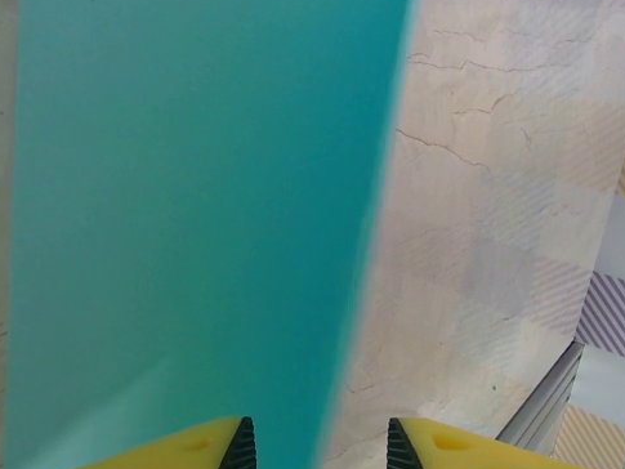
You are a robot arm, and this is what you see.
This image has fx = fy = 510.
Ranking the surface at (424, 447) and the surface at (565, 262) by depth, the farther comes out as the surface at (565, 262).
The surface at (219, 303) appears at a camera distance of 116 millimetres.
The surface at (623, 223) is at a depth of 513 millimetres.
From the lens, the surface at (474, 406) is about 304 millimetres away.
The vector from the surface at (424, 447) to the surface at (244, 58) has a length of 79 millimetres.
